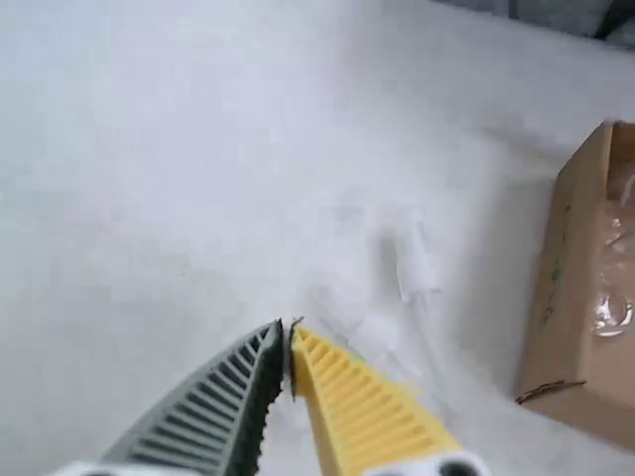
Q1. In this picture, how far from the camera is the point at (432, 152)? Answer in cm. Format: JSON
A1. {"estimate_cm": 27.8}

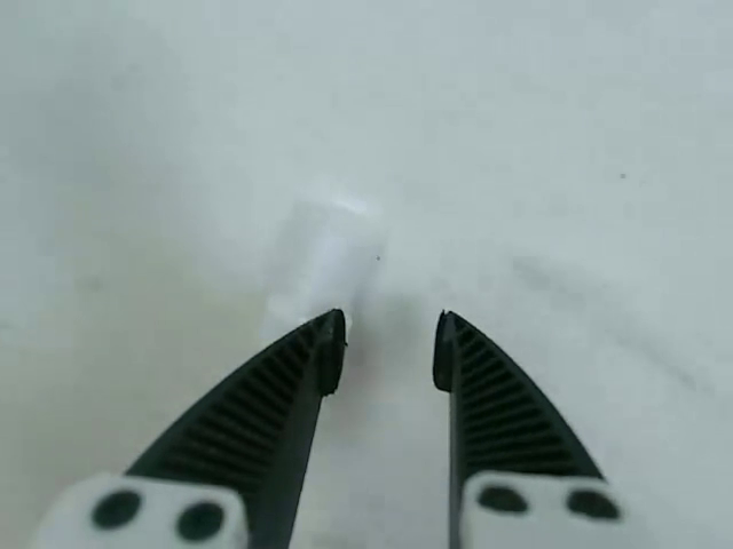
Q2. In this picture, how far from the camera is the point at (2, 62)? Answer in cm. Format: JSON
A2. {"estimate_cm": 14.8}

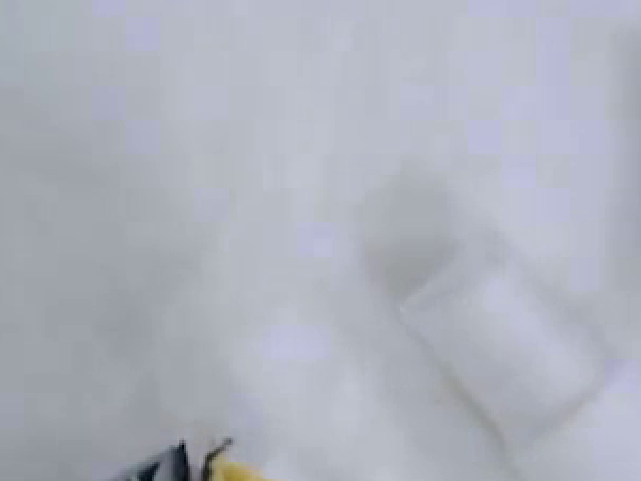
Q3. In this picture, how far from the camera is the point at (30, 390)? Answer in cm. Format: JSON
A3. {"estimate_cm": 13.5}

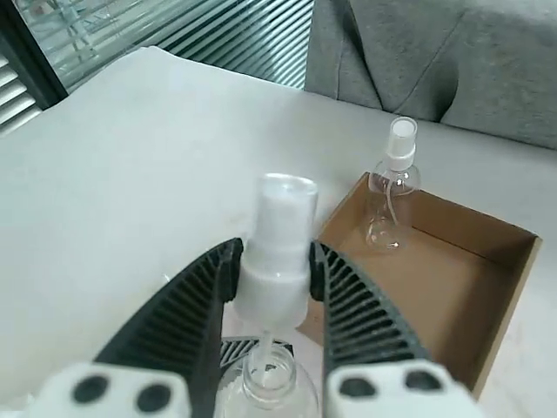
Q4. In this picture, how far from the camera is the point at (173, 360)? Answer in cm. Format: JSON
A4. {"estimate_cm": 8.8}

